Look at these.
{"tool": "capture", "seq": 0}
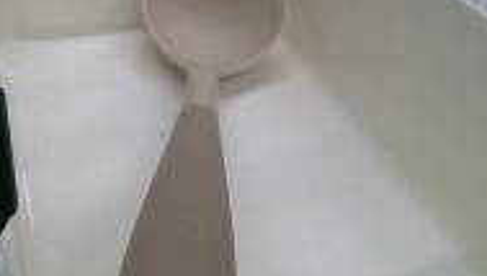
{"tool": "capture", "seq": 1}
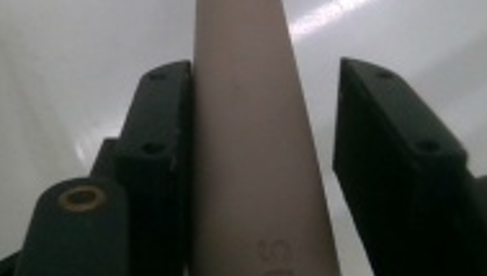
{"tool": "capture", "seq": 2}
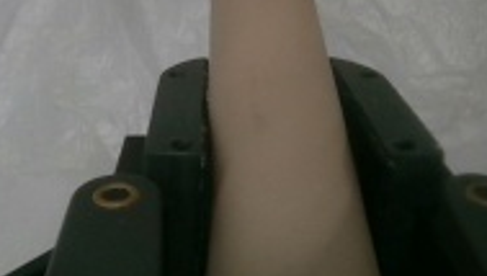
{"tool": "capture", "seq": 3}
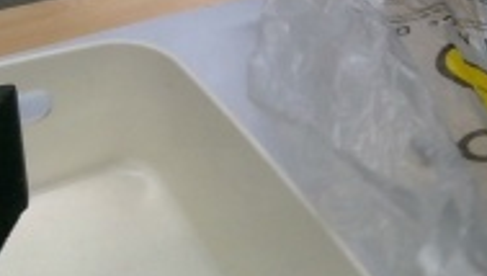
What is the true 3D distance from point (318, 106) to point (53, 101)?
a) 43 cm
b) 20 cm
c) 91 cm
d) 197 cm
b) 20 cm
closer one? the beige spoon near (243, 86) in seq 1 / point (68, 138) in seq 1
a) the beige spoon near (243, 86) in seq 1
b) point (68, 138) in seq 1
a) the beige spoon near (243, 86) in seq 1
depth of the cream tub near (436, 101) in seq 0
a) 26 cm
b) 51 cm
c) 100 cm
a) 26 cm
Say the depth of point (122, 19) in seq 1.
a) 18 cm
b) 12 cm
a) 18 cm
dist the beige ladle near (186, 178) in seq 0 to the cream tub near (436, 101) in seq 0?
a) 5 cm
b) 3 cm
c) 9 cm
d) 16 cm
d) 16 cm
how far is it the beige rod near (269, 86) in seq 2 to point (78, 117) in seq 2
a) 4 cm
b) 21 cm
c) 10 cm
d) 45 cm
c) 10 cm
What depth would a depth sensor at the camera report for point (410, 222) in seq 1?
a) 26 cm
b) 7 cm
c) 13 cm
b) 7 cm
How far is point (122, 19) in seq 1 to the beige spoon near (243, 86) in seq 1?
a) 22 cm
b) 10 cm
b) 10 cm
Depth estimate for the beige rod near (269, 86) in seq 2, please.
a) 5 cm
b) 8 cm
b) 8 cm
